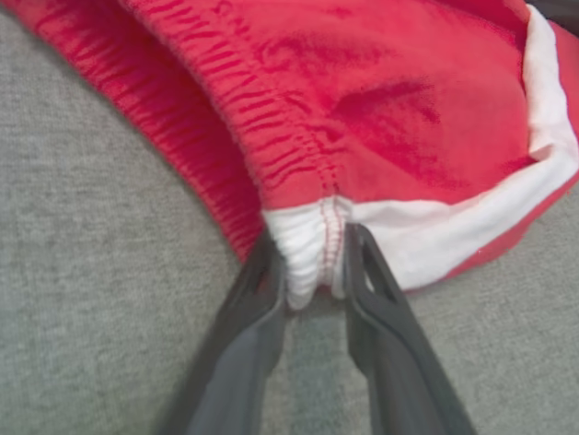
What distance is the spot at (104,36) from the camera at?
105 millimeters
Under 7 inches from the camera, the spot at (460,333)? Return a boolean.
true
